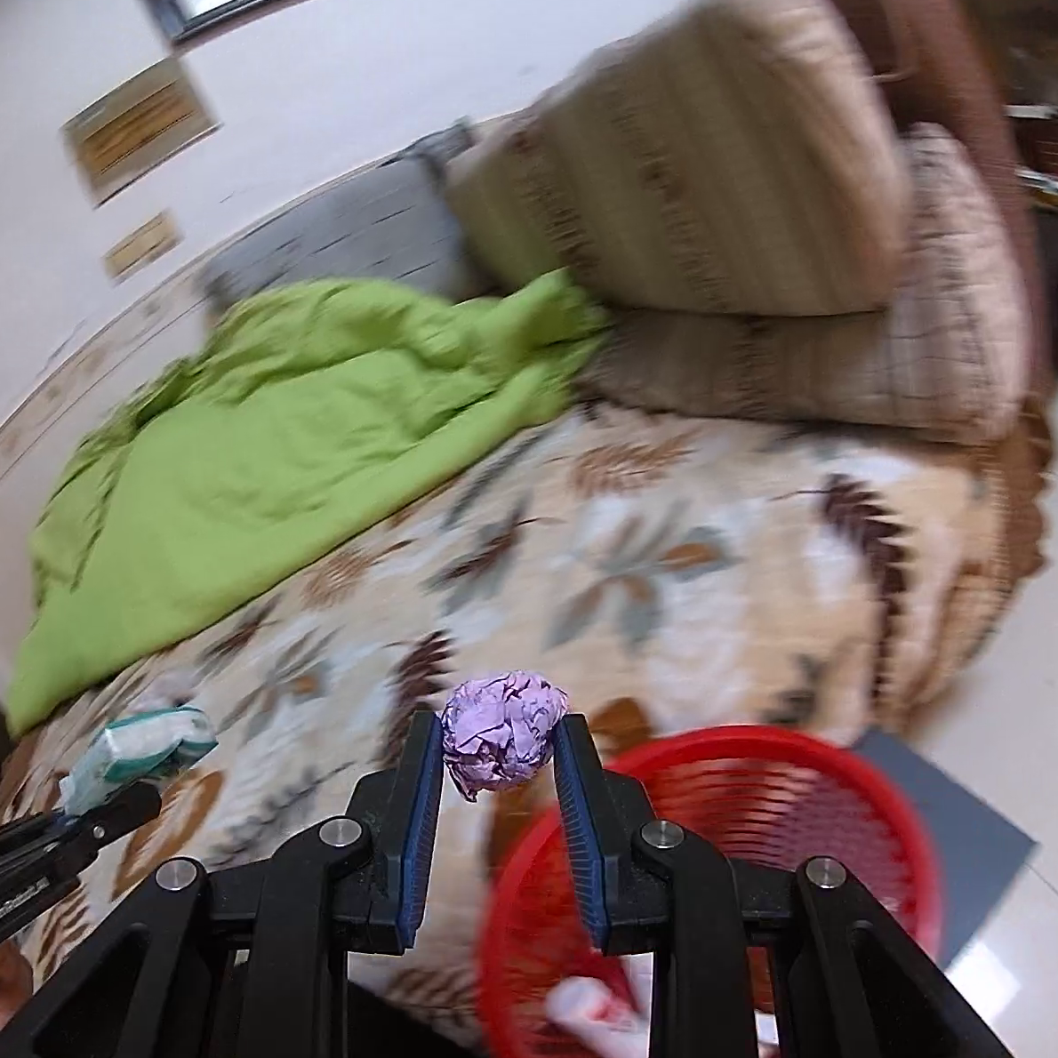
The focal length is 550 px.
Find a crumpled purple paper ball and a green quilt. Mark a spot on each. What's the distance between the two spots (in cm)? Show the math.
Crumpled purple paper ball: pixel (500, 736), depth ≈ 12.5 cm
Green quilt: pixel (291, 443), depth ≈ 81.9 cm
Offset across the image ≈ 42.4 cm
Depth offset = 81.9 - 12.5 = 69.4 cm
Straight-line distance = √(offset across the image² + depth offset²) = √(42.4² + 69.4²) = 81.3 cm
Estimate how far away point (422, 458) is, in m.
0.756
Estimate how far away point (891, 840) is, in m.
0.175
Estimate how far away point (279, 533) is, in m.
0.765
